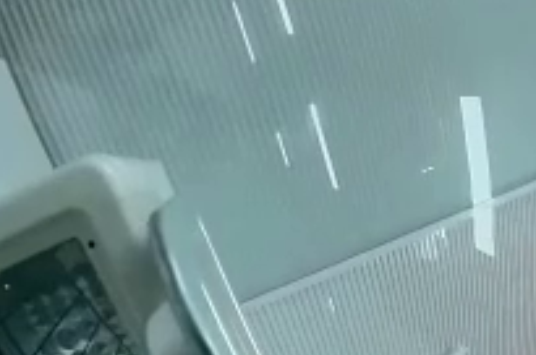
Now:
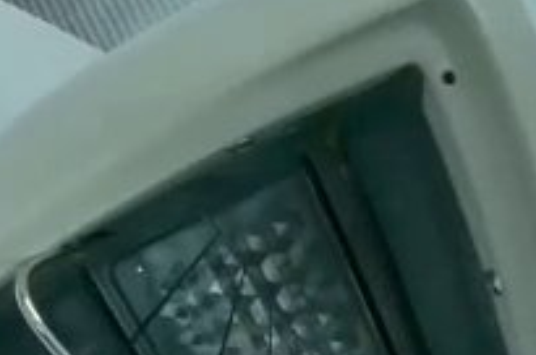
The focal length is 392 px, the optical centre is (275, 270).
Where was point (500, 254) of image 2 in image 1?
[129, 328]
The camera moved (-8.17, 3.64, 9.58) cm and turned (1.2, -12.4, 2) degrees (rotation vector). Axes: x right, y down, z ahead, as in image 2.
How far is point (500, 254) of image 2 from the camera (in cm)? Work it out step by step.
In image 1: (129, 328)
Lens distortion: too large to triangulate
Depth by eye ≈ 8.8 cm
